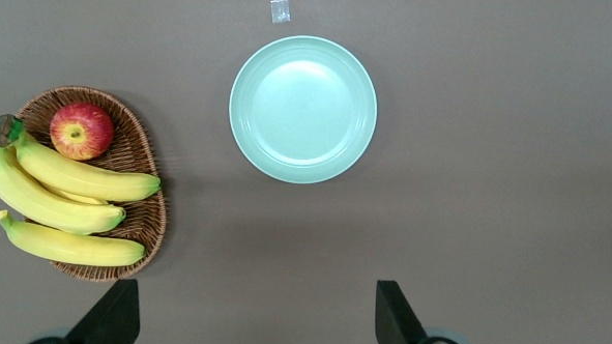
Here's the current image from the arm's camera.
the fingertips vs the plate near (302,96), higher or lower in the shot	lower
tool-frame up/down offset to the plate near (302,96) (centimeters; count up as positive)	8.3
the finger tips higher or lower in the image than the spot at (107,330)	higher
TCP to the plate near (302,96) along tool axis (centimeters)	39.9
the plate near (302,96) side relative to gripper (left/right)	right
